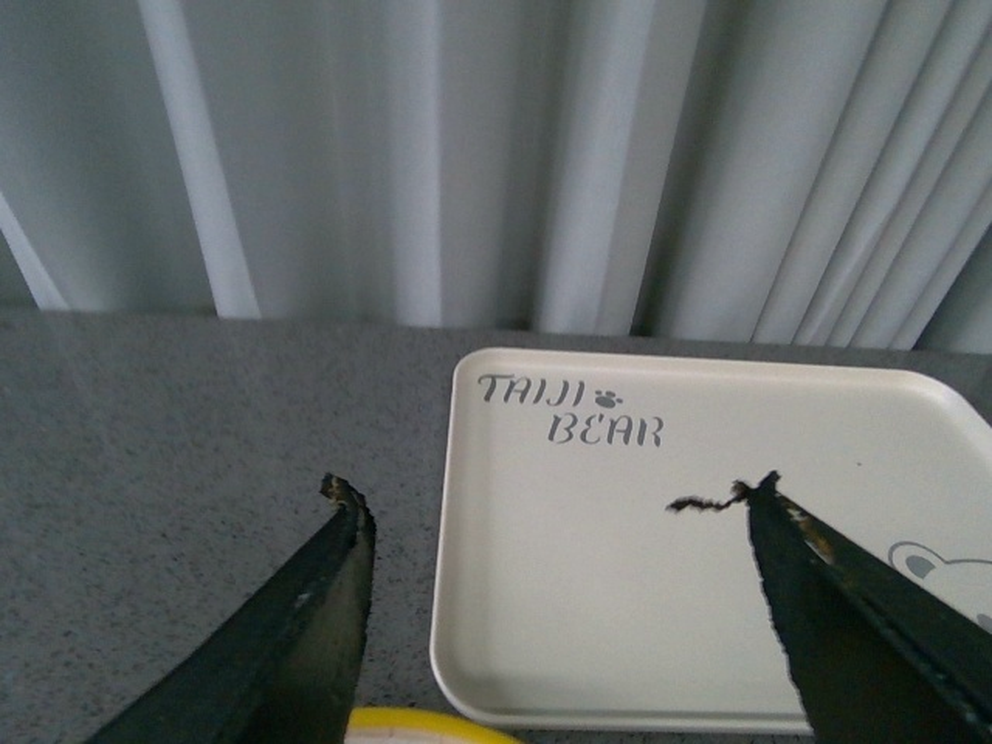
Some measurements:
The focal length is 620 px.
**Question:** Which way is the tray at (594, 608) from the gripper, left or right?
**Answer:** Looks like right.

**Question:** Based on the wrist camera image, which vertical direction must the end effector shift to point directly at the tray?
**Answer:** Down, as the camera sees it.

**Question:** How far should the end effector advance along its axis to be level with the tray?
**Answer:** 14.1 centimetres along the approach axis.

